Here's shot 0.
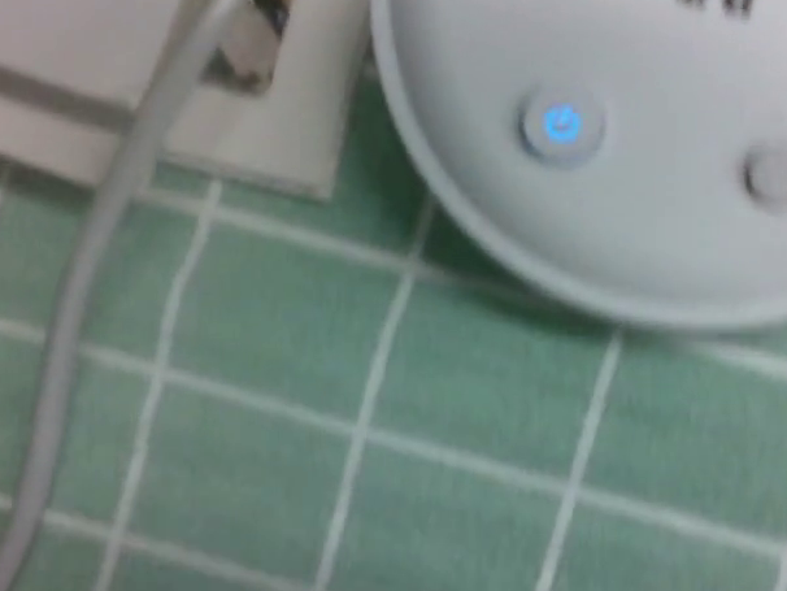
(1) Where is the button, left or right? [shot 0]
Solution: Right
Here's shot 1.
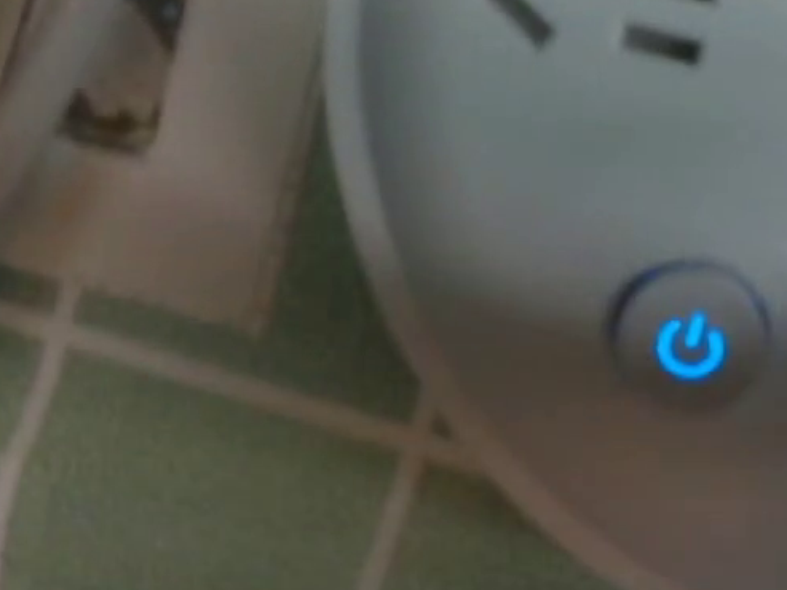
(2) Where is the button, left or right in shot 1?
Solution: Right
